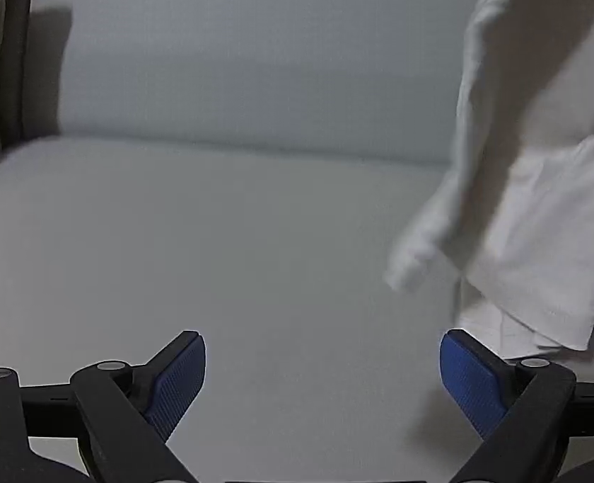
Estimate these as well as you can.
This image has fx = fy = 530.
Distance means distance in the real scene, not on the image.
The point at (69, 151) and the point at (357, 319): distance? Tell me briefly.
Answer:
0.473 m or so.
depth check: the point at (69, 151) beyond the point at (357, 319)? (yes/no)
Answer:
yes
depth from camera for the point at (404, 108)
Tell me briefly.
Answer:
Roughly 0.646 m from the viewpoint.
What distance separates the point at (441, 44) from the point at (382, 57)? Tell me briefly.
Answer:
Just about 0.078 m.
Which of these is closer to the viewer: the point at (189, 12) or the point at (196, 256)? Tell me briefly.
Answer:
The point at (196, 256).
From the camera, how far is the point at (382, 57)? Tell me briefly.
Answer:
That's 0.634 m.
